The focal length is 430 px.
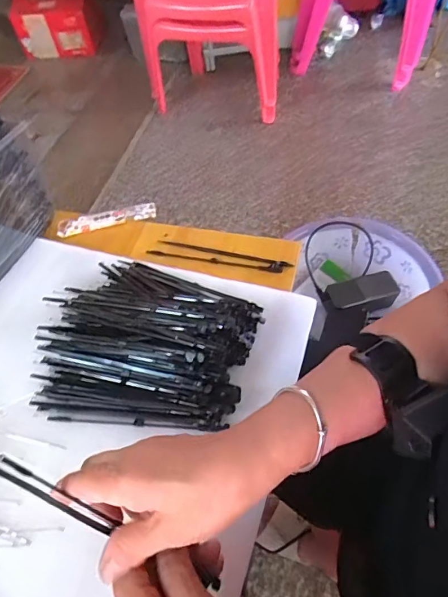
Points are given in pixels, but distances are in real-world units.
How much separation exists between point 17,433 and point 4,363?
0.081 meters

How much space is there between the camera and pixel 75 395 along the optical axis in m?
0.420

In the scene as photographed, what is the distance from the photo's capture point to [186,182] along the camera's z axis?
1.391 metres

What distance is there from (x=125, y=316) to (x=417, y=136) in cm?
136.3

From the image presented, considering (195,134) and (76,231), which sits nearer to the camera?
(76,231)

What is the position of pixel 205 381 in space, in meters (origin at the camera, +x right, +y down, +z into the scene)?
(-0.017, 0.076, 0.390)

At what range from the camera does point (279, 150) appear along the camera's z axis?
4.854 ft

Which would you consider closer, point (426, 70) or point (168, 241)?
point (168, 241)

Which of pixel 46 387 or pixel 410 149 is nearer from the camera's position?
pixel 46 387

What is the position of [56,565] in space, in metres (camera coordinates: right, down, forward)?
(-0.135, 0.216, 0.343)

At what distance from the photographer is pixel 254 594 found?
2.392ft

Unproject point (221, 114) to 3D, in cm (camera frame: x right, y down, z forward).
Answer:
(-1.1, -68.9, 159.2)

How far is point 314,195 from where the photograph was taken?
1.306m

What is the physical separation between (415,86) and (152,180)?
102.7 centimetres

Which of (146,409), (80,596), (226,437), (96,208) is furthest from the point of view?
(96,208)

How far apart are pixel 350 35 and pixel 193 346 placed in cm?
181.6

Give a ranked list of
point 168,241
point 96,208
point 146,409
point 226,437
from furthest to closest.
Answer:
point 96,208
point 168,241
point 146,409
point 226,437

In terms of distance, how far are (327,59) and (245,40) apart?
0.510 m

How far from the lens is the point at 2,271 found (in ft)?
1.736

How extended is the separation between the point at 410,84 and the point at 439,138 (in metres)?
0.308

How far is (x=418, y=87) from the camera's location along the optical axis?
155.7 cm

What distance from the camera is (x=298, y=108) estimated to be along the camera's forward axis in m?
1.602

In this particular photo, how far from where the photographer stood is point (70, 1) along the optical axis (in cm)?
198.2
